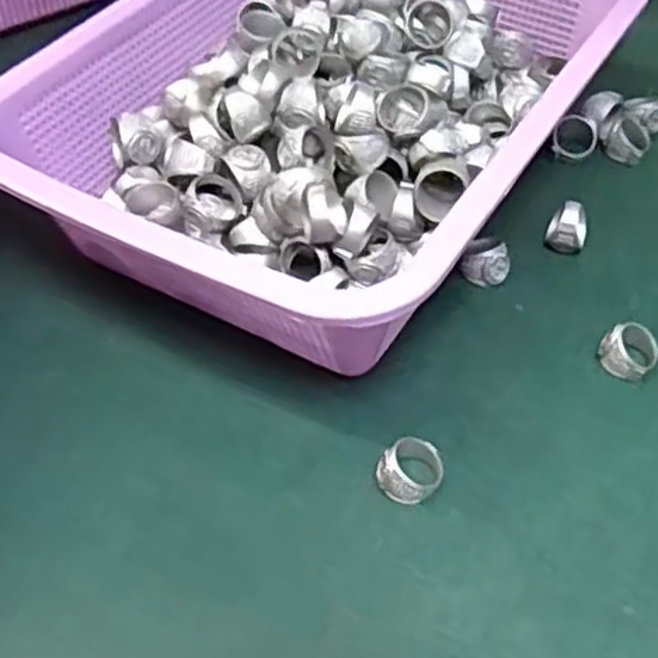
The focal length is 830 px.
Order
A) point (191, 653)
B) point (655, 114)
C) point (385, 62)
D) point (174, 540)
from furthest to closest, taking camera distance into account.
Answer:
point (655, 114) → point (385, 62) → point (174, 540) → point (191, 653)

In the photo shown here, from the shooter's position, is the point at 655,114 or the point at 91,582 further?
the point at 655,114

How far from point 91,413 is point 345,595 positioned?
0.142 meters

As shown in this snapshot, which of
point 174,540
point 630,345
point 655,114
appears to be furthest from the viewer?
point 655,114

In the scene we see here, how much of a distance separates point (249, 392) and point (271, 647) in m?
0.120

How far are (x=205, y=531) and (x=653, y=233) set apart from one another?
0.266 meters

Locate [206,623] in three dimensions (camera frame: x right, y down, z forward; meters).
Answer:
(-0.044, 0.106, 0.300)

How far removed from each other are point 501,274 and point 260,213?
0.386ft

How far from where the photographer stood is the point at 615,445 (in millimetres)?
341

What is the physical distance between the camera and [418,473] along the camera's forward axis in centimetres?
32.5

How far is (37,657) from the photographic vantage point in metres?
0.297

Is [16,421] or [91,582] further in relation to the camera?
[16,421]

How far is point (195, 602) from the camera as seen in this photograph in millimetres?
306

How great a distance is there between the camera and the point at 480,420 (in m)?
0.353

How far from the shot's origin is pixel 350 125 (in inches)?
14.88

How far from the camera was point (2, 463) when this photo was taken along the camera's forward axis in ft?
1.148

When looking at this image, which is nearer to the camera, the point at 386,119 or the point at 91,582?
the point at 91,582

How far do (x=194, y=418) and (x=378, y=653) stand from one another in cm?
13.3

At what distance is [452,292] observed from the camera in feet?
1.315

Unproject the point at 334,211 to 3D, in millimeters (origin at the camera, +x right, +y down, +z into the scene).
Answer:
(3, -51, 365)

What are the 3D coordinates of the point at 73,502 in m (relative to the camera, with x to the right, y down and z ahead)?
(-0.101, 0.070, 0.339)

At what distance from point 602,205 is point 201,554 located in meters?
0.274

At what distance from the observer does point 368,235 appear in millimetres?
374
